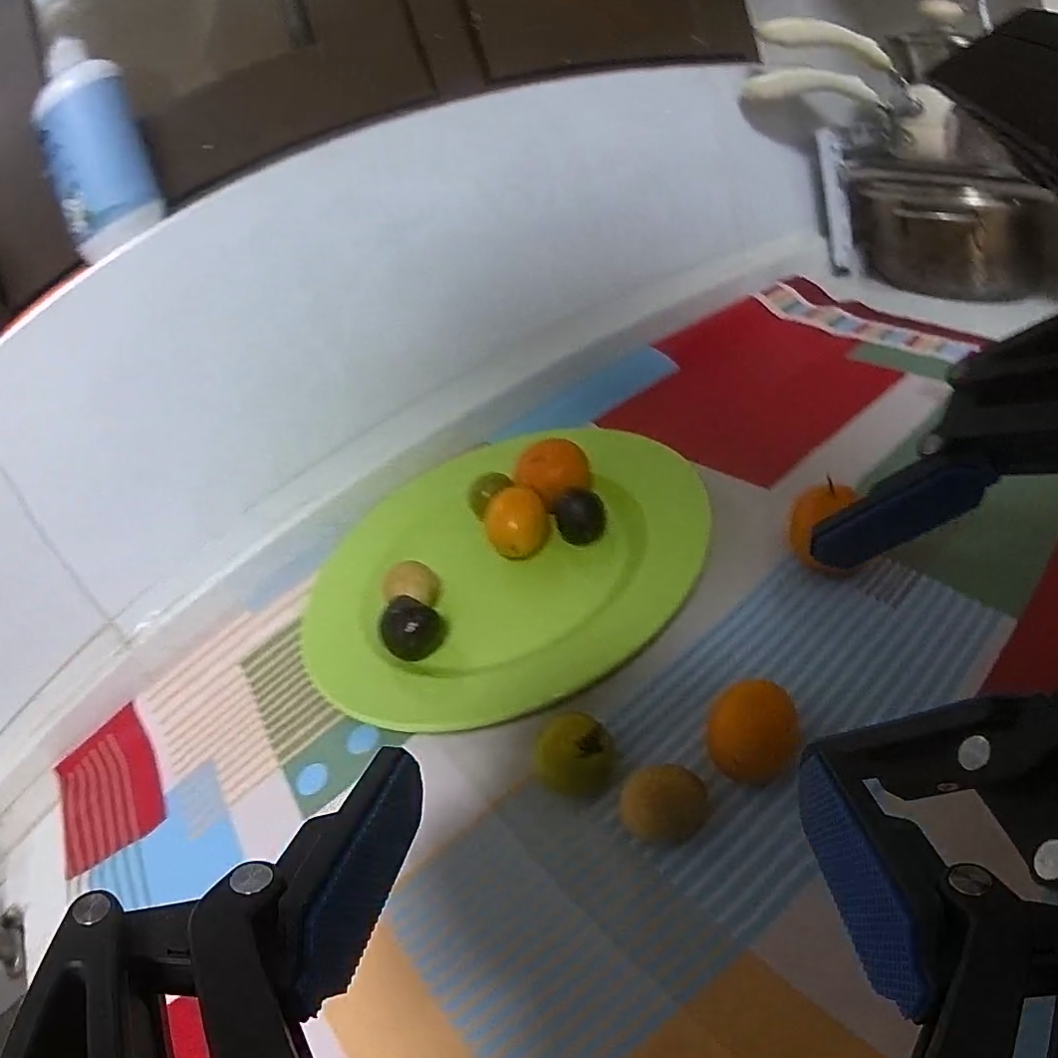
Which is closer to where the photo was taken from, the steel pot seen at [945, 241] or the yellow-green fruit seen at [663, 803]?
I'd say the yellow-green fruit.

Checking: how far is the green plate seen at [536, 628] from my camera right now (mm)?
It's roughly 274 mm from the lens.

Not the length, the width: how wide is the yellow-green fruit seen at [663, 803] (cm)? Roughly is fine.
Something like 3 cm.

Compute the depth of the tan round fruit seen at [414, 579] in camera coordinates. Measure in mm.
Estimated at 291 mm.

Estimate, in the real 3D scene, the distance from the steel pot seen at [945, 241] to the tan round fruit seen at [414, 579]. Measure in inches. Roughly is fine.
Around 21 in, point to point.

